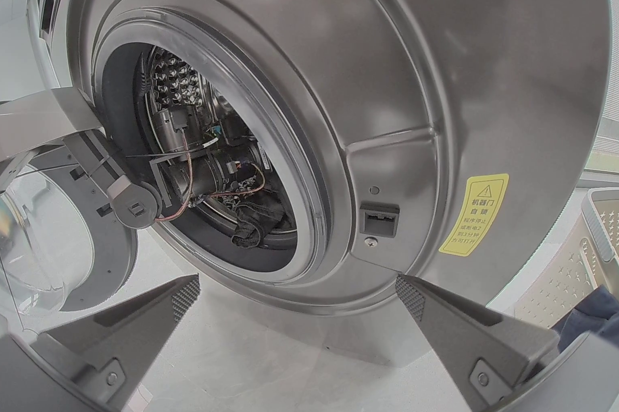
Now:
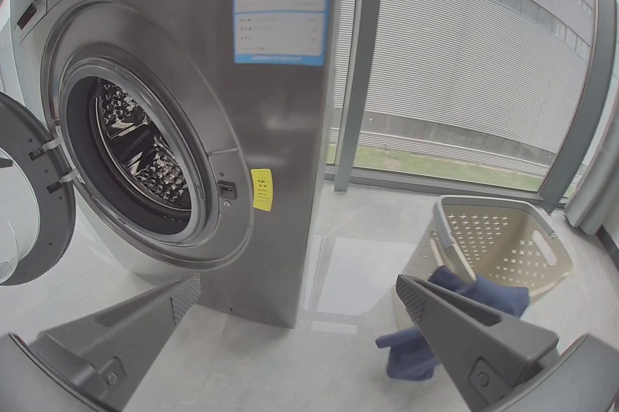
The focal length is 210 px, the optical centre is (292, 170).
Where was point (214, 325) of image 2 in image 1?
[303, 360]
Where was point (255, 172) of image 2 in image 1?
[475, 183]
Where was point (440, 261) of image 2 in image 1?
[593, 280]
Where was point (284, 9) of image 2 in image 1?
out of view
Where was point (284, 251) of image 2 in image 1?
hidden
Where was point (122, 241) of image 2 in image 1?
[195, 267]
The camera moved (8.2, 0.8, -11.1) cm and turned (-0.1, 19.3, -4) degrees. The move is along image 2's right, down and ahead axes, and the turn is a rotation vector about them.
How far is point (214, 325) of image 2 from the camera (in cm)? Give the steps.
In image 1: (303, 360)
Lens distortion: too large to triangulate
Estimated depth ≈ 47.2 cm
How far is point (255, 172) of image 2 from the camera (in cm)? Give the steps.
In image 1: (475, 183)
Lens distortion: too large to triangulate
Estimated depth ≈ 20.3 cm
